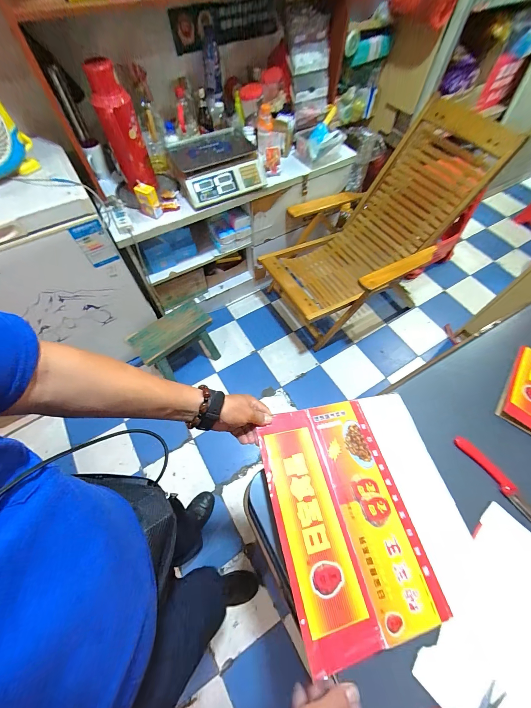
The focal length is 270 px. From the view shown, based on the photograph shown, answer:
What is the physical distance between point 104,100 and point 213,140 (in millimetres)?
383

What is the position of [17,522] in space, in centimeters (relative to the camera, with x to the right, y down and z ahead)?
(-19.6, 13.3, 21.6)

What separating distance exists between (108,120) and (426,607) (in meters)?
1.48

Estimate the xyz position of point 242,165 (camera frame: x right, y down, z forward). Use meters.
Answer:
(-0.087, -0.728, 1.057)

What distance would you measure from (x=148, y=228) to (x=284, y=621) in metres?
1.53

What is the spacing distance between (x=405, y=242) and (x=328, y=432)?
1344 millimetres

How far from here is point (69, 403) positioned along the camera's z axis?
322 mm

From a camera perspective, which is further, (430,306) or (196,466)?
(430,306)

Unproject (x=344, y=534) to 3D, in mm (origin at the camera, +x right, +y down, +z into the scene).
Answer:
(120, 275, 418)

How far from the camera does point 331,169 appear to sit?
126.6cm

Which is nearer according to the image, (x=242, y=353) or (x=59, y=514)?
(x=59, y=514)

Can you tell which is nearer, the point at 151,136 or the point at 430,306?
the point at 151,136

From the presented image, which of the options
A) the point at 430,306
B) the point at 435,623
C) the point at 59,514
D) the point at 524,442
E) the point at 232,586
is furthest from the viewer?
the point at 430,306

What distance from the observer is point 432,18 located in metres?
1.02

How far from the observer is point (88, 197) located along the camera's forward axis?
0.82m

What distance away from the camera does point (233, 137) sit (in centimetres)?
110.6

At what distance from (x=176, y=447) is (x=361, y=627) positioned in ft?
3.38

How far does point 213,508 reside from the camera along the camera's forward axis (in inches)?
44.32

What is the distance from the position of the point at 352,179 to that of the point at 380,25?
1.850 feet

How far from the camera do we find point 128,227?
1.00 meters

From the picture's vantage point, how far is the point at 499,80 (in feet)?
4.63

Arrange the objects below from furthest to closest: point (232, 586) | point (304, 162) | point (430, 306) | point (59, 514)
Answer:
point (430, 306), point (304, 162), point (232, 586), point (59, 514)

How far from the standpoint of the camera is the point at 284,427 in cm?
49.5
